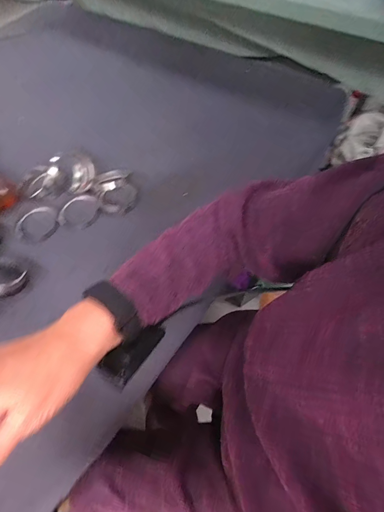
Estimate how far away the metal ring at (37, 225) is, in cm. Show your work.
Edge pixels: (15, 224), (59, 224)
Physical span ≈ 7.7 cm
Apparent span = 59 − 15 = 44 px
Focal length ≈ 300 px
Depth = focal length × physical span ÷ apparent span = 300 × 7.7 ÷ 44 = 52.5 cm
